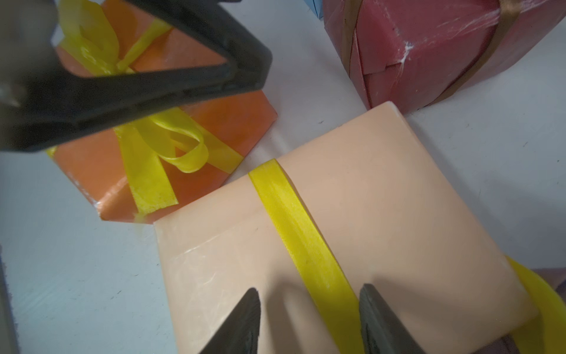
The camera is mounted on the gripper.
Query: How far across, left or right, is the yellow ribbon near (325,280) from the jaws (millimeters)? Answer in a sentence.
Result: The TCP must translate sideways to align with the yellow ribbon near (325,280), by 12 millimeters to the right.
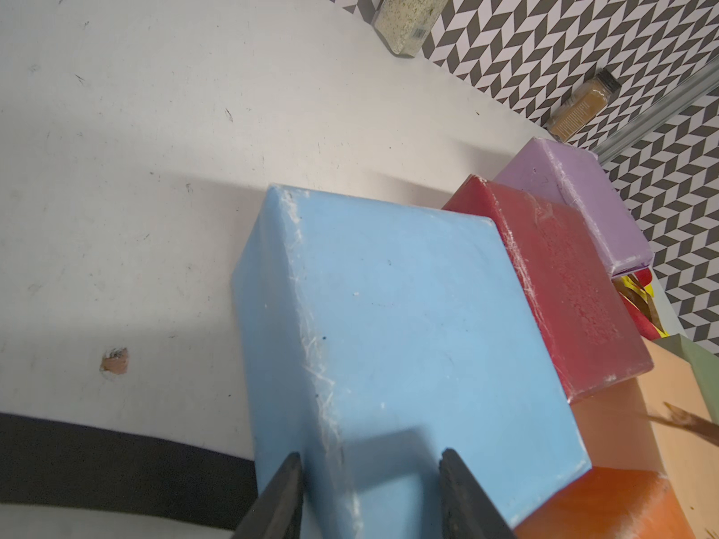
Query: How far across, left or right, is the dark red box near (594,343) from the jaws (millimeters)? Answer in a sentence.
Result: The TCP must translate sideways to align with the dark red box near (594,343), by 159 millimeters to the right.
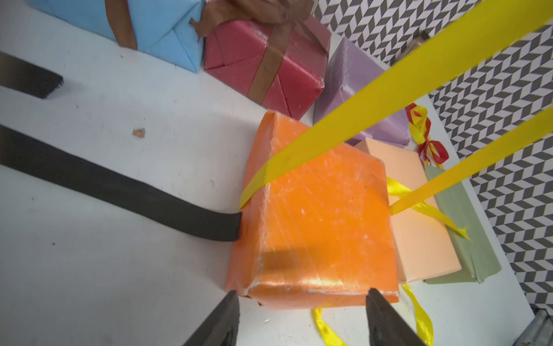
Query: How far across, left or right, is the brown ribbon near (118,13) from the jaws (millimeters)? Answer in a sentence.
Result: The TCP must translate sideways to align with the brown ribbon near (118,13), by 157 millimeters to the left.
